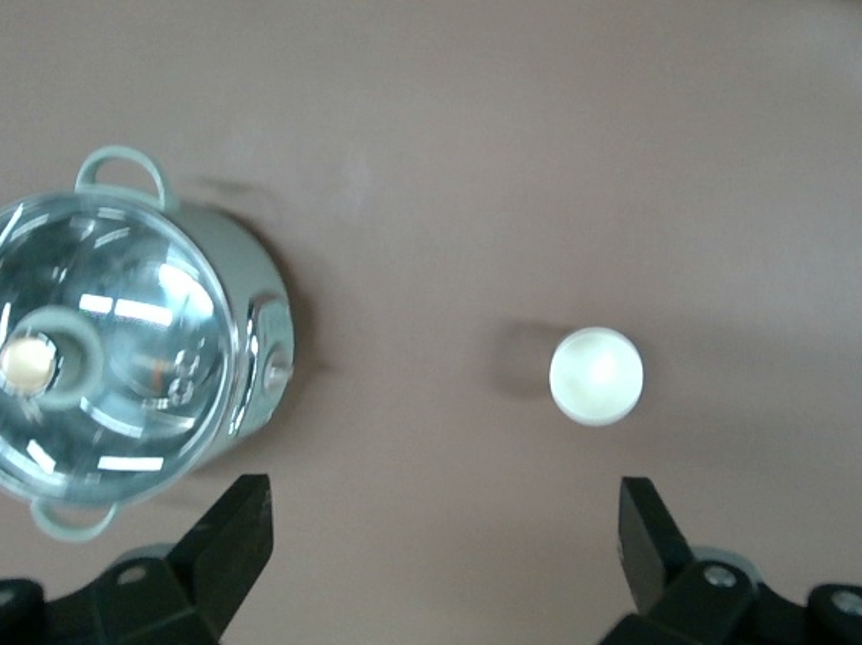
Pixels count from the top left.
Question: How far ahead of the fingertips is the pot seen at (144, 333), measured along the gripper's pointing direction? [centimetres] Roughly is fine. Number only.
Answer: 34

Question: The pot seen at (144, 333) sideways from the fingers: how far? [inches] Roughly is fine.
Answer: 11 left

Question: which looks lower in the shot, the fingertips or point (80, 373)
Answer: the fingertips

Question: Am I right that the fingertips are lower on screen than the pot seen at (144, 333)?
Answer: yes

